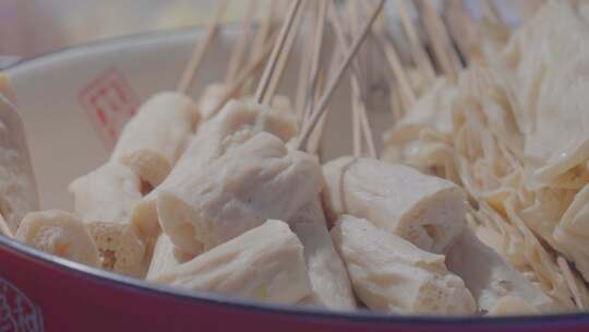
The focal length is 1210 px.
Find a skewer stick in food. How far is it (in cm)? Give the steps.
Pixel: (242, 78)
Edge pixels: (205, 119), (272, 38)
Span in the image = sqrt((272 - 205)**2 + (119 - 38)**2) = 105 px
Real span ~ 5.4 cm
Depth = focal length * real span / span in the image = 1210 * 5.4 / 105 = 62.2 cm
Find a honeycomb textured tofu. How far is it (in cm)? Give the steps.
Pixel: (59, 236)
Edge pixels: (23, 221), (97, 252)
Span in the image = sqrt((97 - 23)**2 + (252 - 221)**2) = 80 px
Real span ~ 3.0 cm
Depth = focal length * real span / span in the image = 1210 * 3.0 / 80 = 45.4 cm
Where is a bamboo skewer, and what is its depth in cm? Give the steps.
Pixel: (303, 78)
Edge pixels: (299, 125), (313, 20)
Span in the image = sqrt((313 - 299)**2 + (125 - 20)**2) = 106 px
Real span ~ 5.6 cm
Depth = focal length * real span / span in the image = 1210 * 5.6 / 106 = 63.9 cm
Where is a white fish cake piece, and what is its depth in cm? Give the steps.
Pixel: (238, 193)
Edge pixels: (161, 226), (316, 161)
Span in the image = sqrt((316 - 161)**2 + (226 - 161)**2) = 168 px
Real span ~ 6.4 cm
Depth = focal length * real span / span in the image = 1210 * 6.4 / 168 = 46.1 cm
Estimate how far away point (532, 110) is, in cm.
58.0
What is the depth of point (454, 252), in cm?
48.8
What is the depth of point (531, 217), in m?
0.521
